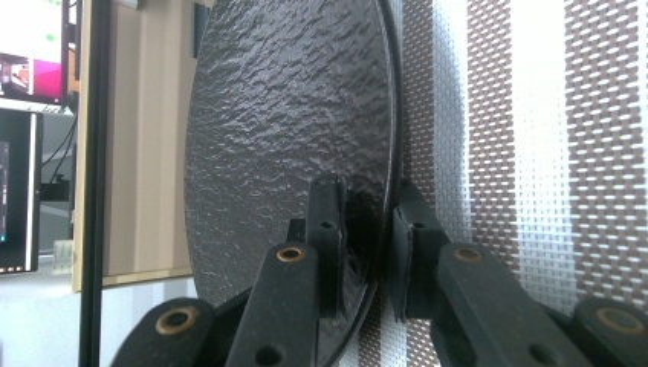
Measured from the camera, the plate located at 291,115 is 14 cm away.
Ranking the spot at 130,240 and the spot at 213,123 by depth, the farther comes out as the spot at 130,240.
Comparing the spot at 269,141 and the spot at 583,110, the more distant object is the spot at 269,141.
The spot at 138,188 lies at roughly 112 cm from the camera.
